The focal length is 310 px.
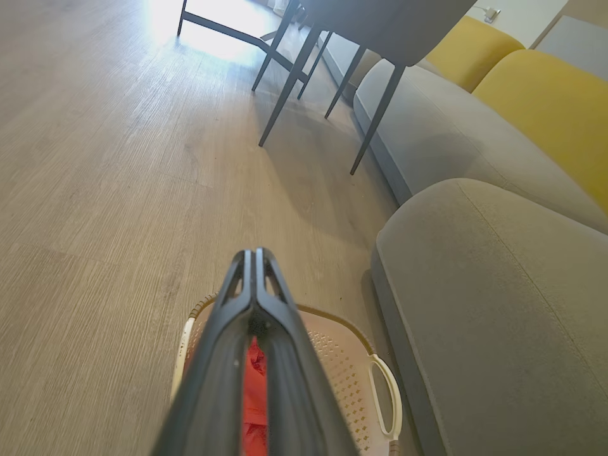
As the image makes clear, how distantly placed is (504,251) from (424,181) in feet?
1.902

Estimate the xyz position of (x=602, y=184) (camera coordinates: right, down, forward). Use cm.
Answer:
(106.6, -15.6, 120.3)

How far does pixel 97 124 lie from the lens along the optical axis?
77.9 centimetres

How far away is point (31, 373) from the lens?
1.254 ft

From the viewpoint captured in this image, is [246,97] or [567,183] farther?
[246,97]

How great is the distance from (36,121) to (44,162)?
0.169 meters

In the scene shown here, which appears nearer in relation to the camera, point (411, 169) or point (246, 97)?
point (411, 169)

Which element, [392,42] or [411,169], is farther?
[411,169]

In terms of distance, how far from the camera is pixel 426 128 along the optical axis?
3.688ft

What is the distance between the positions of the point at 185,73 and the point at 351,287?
1.092 meters

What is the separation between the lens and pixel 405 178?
116.6 cm

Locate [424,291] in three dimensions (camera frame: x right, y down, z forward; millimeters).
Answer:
(221, 118, 615)

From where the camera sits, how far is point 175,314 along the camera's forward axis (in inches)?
21.25

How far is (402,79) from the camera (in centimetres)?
134.8

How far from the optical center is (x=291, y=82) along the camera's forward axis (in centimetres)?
100.0

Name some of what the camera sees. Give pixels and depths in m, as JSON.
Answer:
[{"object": "basket", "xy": [343, 370], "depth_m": 0.525}]

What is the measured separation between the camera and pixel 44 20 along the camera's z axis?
3.373 feet

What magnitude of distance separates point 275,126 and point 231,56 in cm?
67.0
